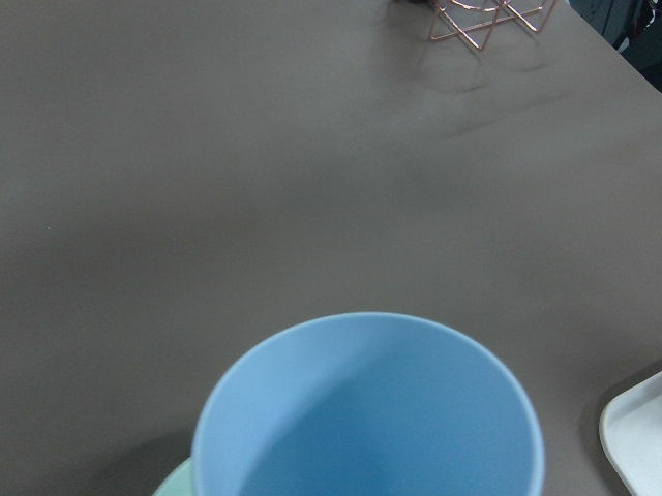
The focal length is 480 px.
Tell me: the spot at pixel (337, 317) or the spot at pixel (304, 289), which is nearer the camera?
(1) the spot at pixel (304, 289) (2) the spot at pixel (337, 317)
(2) the spot at pixel (337, 317)
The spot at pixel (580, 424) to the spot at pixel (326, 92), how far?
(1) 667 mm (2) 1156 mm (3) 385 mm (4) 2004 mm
(3) 385 mm
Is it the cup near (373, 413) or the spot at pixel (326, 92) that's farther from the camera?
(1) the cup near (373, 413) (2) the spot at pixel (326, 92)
(2) the spot at pixel (326, 92)
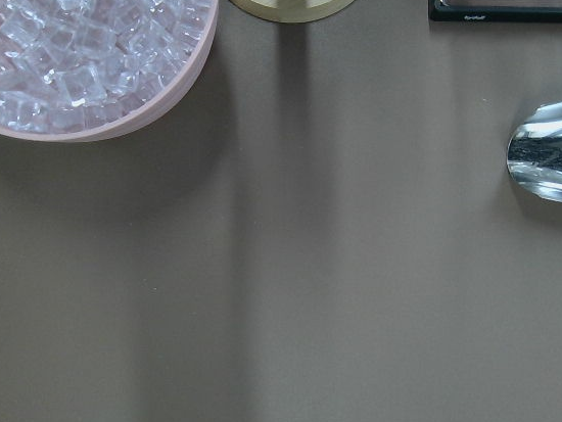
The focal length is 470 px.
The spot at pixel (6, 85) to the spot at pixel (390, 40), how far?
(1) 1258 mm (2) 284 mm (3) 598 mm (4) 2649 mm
(2) 284 mm
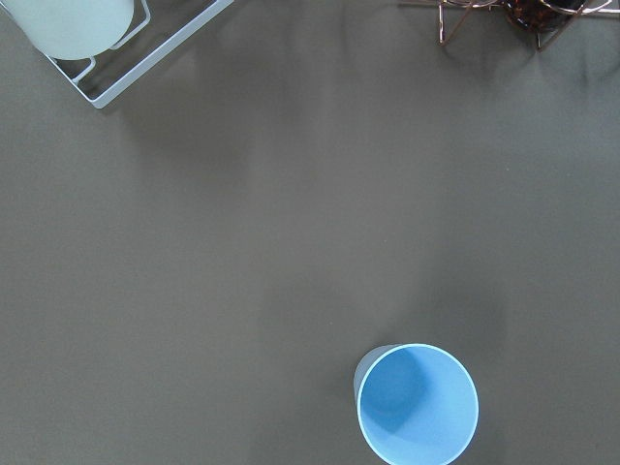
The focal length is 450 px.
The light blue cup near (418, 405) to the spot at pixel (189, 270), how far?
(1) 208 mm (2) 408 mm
(1) 208 mm
